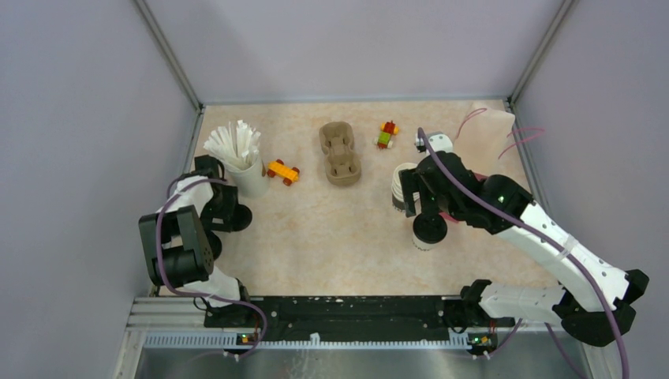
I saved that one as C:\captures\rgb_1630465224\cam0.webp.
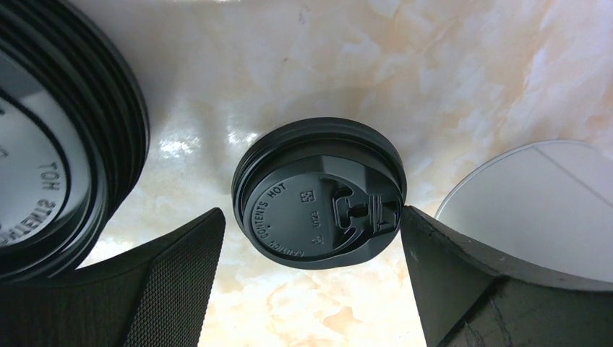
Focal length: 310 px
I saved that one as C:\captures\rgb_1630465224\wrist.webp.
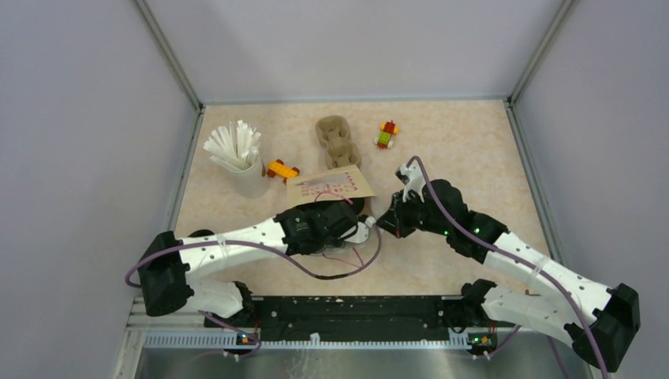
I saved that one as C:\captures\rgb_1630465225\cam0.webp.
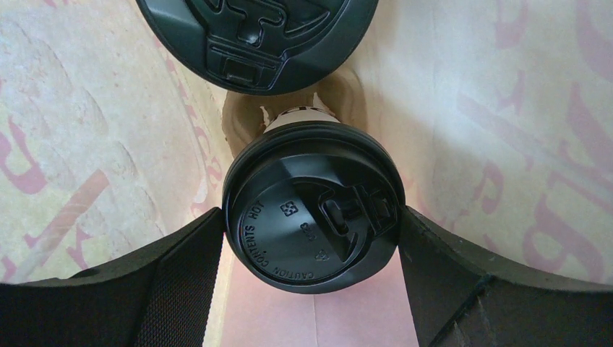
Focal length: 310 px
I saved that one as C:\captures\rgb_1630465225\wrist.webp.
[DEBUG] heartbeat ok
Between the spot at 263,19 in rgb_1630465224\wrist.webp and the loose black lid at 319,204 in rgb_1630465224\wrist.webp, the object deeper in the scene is the loose black lid at 319,204 in rgb_1630465224\wrist.webp.
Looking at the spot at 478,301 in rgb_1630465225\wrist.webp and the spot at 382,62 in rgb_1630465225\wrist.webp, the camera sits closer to the spot at 478,301 in rgb_1630465225\wrist.webp.
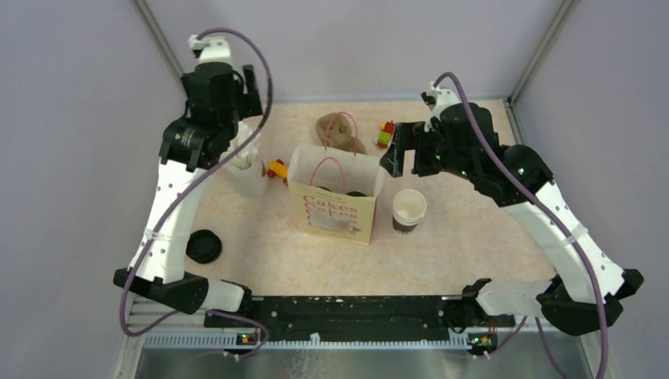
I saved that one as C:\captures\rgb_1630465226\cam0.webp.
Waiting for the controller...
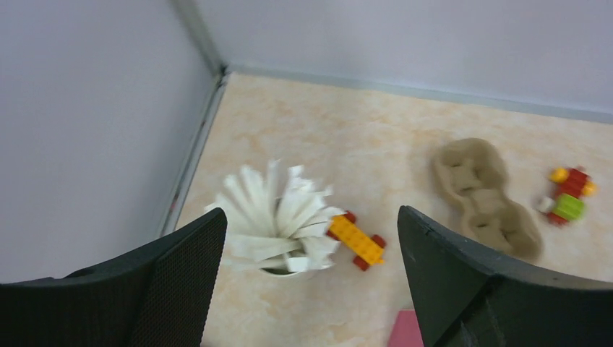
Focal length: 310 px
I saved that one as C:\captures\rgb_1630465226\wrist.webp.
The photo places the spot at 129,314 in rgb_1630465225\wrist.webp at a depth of 6.9 cm.
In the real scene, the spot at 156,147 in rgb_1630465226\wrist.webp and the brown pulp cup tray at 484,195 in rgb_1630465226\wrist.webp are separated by 56.9 cm, point to point.
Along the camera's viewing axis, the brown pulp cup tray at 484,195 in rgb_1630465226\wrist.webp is 48.2 cm out.
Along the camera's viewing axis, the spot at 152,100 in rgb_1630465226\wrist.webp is 54.2 cm out.
